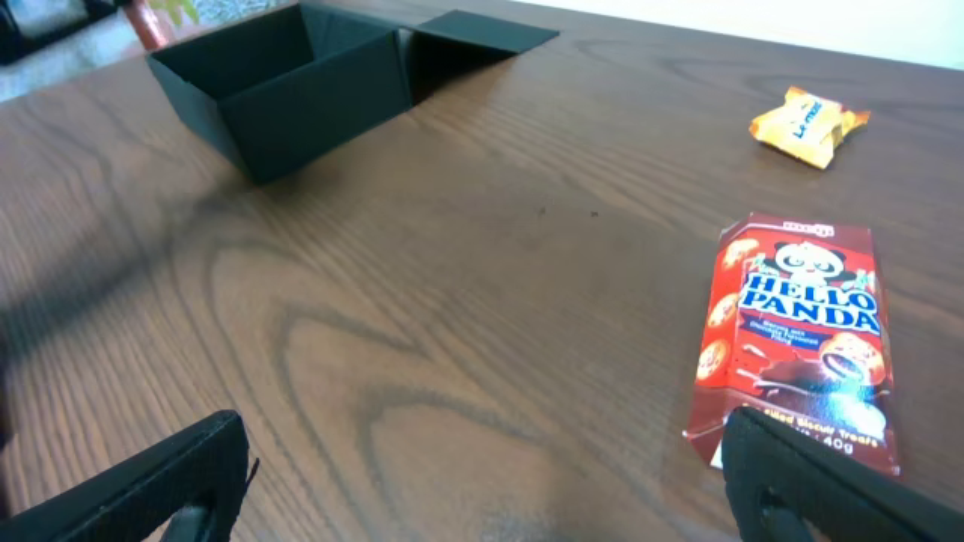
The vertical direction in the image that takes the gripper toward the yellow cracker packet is up.
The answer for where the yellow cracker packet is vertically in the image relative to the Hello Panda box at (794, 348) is up.
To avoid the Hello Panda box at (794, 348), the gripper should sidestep left.
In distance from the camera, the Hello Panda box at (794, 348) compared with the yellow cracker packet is closer.
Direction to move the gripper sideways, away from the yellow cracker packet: left.
